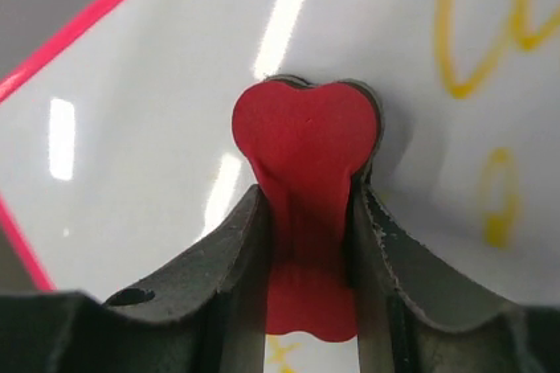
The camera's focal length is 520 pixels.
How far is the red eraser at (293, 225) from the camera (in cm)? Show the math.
Physical size ≈ 6.8 cm
Endpoints: (281, 334), (309, 88)
Size in the image = √((309 − 281)² + (334 − 88)²) = 248 px
Distance from the camera = focal length × physical size ÷ size in the image = 520 × 6.8 ÷ 248 = 14.3 cm
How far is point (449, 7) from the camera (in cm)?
12.7
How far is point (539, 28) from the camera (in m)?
0.122
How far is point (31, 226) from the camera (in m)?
0.199
